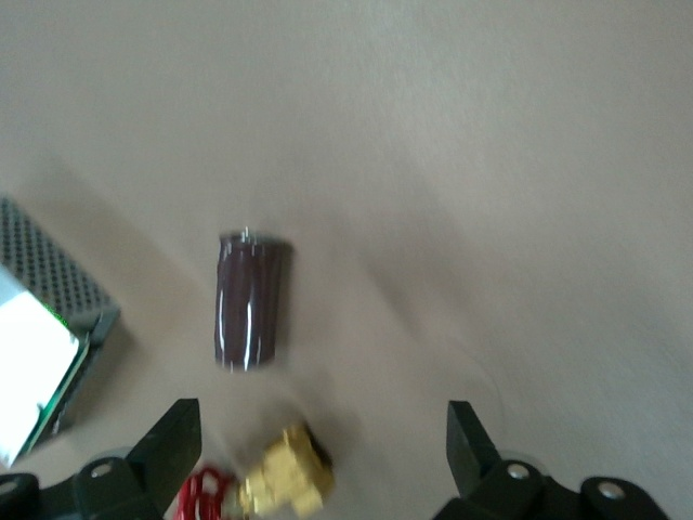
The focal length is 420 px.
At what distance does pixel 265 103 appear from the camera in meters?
0.20

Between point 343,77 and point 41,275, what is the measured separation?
0.20m

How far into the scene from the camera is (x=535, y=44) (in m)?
0.17

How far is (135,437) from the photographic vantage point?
0.26 m

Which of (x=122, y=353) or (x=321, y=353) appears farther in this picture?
(x=122, y=353)

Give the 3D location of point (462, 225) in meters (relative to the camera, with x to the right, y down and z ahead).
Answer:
(0.050, -0.017, 0.184)

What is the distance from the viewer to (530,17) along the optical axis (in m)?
0.17

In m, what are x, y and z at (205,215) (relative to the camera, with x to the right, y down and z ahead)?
(-0.076, -0.026, 0.221)

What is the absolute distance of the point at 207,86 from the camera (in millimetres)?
209

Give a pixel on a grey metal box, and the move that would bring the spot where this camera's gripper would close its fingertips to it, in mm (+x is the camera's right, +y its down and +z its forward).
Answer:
[44, 314], offset (-146, -37, 49)

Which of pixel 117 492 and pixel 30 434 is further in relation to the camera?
pixel 30 434

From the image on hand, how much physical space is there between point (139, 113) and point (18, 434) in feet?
0.62

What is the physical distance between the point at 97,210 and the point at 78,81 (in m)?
0.07

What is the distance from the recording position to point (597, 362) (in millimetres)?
177

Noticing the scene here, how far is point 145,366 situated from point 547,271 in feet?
0.73

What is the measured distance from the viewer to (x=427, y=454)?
0.672 feet

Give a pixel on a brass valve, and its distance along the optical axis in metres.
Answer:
(285, 473), 0.202 metres

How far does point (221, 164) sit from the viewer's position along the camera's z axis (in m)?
0.21

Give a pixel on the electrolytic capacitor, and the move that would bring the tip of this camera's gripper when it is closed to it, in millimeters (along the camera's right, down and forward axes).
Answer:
(252, 301), offset (-35, -45, 30)

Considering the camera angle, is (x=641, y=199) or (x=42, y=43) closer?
(x=641, y=199)
